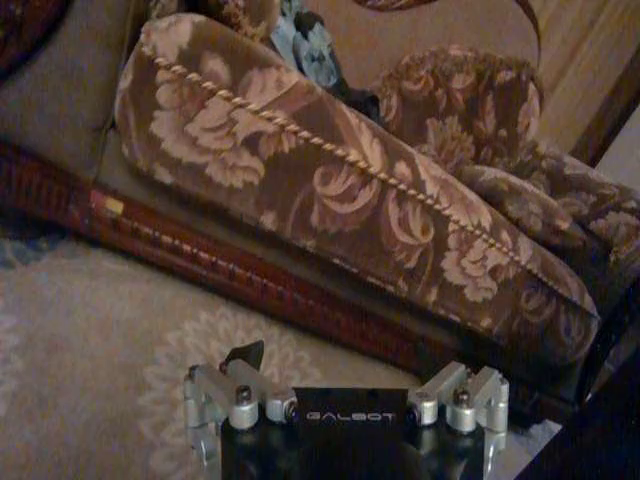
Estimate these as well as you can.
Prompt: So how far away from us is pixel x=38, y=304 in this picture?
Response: About 58.8 cm

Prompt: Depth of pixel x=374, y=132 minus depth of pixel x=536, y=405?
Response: About -48.1 cm

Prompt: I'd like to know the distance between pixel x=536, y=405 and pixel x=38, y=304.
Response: About 143.6 cm

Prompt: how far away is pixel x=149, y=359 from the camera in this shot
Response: About 63.1 cm

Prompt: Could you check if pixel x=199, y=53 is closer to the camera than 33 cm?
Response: No

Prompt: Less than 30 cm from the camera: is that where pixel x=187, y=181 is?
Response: No

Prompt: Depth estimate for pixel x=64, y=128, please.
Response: About 56.4 cm

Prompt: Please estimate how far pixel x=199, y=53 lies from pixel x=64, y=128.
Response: About 26.9 cm

